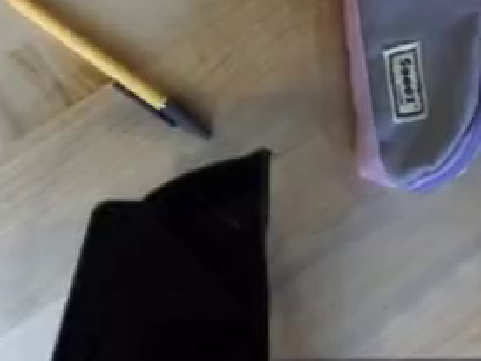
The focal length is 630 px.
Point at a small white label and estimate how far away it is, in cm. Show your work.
Pixel: (401, 56)
Opposite edges: (401, 43), (411, 121)
Size in pixels = sqrt((411 - 401)^2 + (121 - 43)^2) = 79 px
Physical size: about 4.2 cm
Depth = focal length * physical size / size in pixels = 630 * 4.2 / 79 = 33.5 cm
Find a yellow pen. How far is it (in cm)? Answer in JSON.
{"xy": [129, 84], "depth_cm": 36.7}
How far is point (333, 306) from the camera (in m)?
0.383
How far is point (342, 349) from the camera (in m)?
0.383
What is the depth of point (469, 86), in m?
0.308
